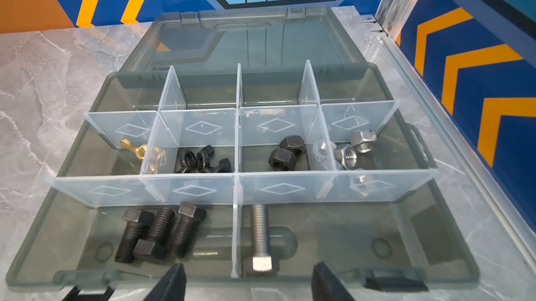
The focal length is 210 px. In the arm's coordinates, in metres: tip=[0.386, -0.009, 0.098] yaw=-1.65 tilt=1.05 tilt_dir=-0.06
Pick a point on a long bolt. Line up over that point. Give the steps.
Long bolt: pixel (138, 218)
Spot straight below the gripper: (253, 288)
Gap right in the image: about -0.097 m
Gap up in the image: about 0.045 m
Image right, in the arm's axes = (cos(yaw), sin(yaw)) = (cos(-1.65), sin(-1.65)) = (-0.079, -0.997)
Image up, in the arm's axes = (-sin(yaw), cos(yaw)) = (0.997, -0.079)
Move = gap right * image right + gap up * image up = -0.097 * (-0.079, -0.997) + 0.045 * (0.997, -0.079) = (0.053, 0.093) m
Goal = tip + move = (0.386, -0.009) + (0.053, 0.093) = (0.439, 0.084) m
Length of the move = sqrt(0.053^2 + 0.093^2) = 0.107 m
Lined up before moving (within 0.02 m)? 0.107 >= 0.02, so no
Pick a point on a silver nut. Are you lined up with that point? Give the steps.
Silver nut: pixel (364, 140)
Spot straight below the gripper: (253, 288)
Gap right in the image: about 0.110 m
Gap up in the image: about 0.118 m
Image right, in the arm's axes = (cos(yaw), sin(yaw)) = (cos(-1.65), sin(-1.65)) = (-0.079, -0.997)
Image up, in the arm's axes = (-sin(yaw), cos(yaw)) = (0.997, -0.079)
Move = gap right * image right + gap up * image up = 0.110 * (-0.079, -0.997) + 0.118 * (0.997, -0.079) = (0.109, -0.119) m
Goal = tip + move = (0.386, -0.009) + (0.109, -0.119) = (0.495, -0.128) m
Length of the move = sqrt(0.109^2 + (-0.119)^2) = 0.161 m
Lined up (within 0.02 m)? 0.161 >= 0.02, so no
